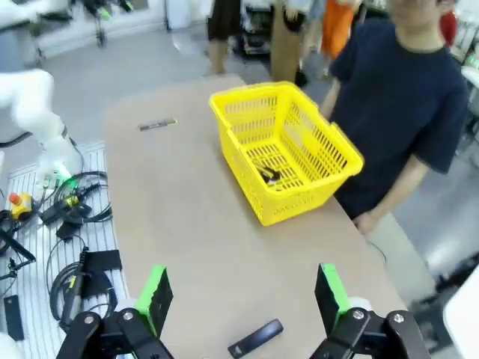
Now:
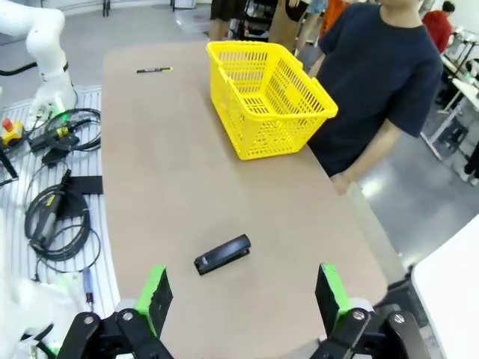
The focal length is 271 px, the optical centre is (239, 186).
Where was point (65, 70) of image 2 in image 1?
[64, 136]
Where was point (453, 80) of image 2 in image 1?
[462, 71]
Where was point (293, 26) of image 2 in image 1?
[294, 38]
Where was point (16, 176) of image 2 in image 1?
[32, 258]
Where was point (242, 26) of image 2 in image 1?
[240, 41]
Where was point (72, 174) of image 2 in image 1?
[89, 249]
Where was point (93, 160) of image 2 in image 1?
[109, 231]
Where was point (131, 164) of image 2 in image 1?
[149, 246]
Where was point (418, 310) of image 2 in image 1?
hidden
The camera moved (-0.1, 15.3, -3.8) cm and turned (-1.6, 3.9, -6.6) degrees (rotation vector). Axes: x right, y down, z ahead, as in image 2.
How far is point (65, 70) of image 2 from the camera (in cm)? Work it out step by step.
In image 1: (64, 136)
Lens distortion: too large to triangulate
Depth ≈ 78.9 cm
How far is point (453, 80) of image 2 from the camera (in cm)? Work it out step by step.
In image 1: (462, 71)
Lens distortion: too large to triangulate
Depth ≈ 210.5 cm
